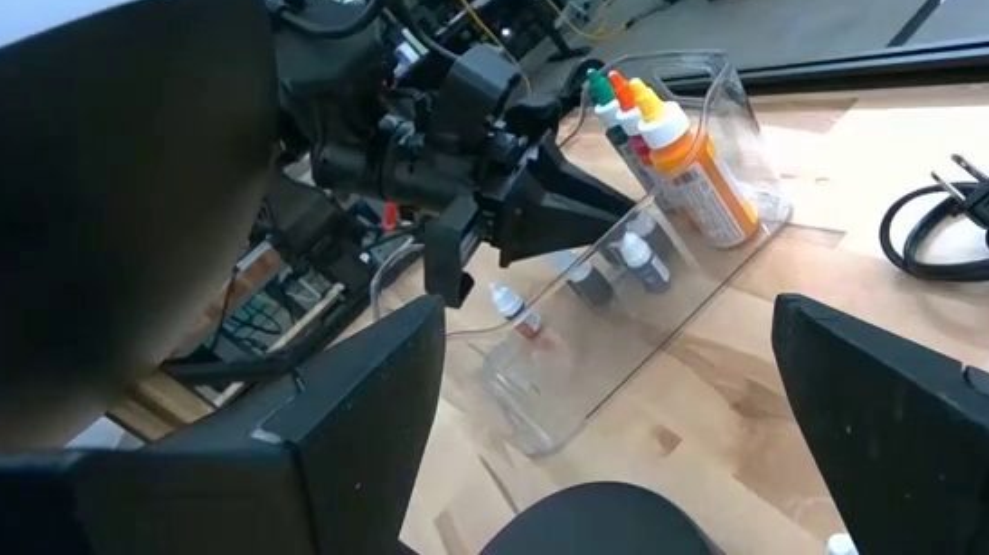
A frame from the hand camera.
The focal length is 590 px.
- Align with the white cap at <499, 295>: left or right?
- Left.
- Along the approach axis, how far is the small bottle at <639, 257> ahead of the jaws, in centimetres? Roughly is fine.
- About 24 centimetres.
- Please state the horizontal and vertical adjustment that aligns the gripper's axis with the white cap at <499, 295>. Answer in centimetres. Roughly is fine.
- 6 centimetres left, 14 centimetres down.
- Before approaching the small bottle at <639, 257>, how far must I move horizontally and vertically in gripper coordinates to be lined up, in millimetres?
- 33 millimetres right, 92 millimetres down.
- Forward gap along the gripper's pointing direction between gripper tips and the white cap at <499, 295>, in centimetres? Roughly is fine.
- About 29 centimetres.
